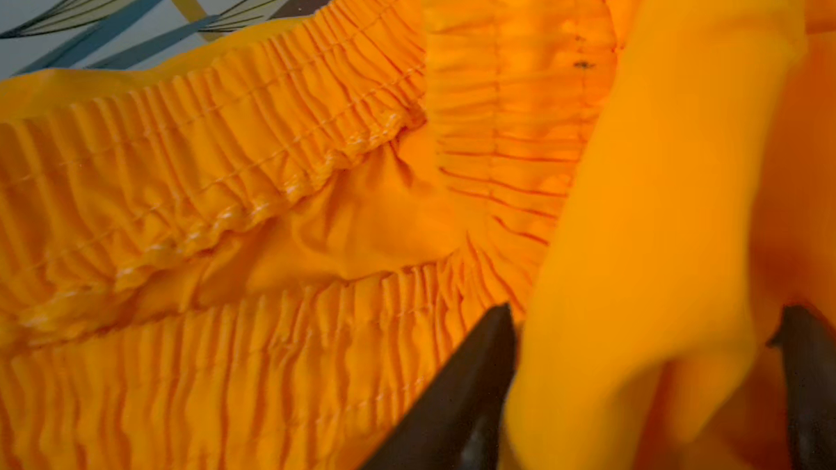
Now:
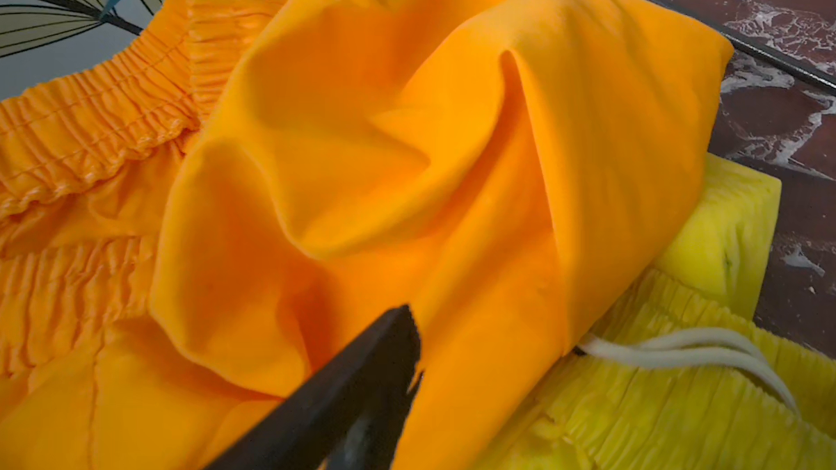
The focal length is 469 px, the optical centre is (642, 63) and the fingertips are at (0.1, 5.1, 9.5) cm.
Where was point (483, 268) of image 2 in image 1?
out of view
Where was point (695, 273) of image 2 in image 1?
out of view
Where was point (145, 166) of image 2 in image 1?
[354, 175]
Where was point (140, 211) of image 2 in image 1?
[351, 239]
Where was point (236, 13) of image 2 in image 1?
out of view
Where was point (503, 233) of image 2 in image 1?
out of view
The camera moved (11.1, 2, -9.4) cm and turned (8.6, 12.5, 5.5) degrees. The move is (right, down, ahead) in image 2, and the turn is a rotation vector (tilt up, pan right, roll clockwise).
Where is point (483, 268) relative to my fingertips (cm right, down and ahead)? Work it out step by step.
In image 1: out of view, so can't triangulate
Estimated depth ≈ 14.9 cm
Right of the camera ≈ -5.1 cm
Down from the camera ≈ 6.1 cm
From the fingertips = (right, down, depth) − fingertips = (-5.1, 6.1, 14.9) − (0.1, 5.1, 9.5) = (-5.2, 1.0, 5.4) cm
Is that point where the fingertips would close? no
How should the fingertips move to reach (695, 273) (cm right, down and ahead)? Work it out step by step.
In image 1: out of view, so can't triangulate
Estimated depth ≈ 18.7 cm
Right of the camera ≈ 2.1 cm
Down from the camera ≈ 7.8 cm
From the fingertips = (right, down, depth) − fingertips = (2.1, 7.8, 18.7) − (0.1, 5.1, 9.5) = (2.0, 2.7, 9.2) cm
Is that point where the fingertips would close? no
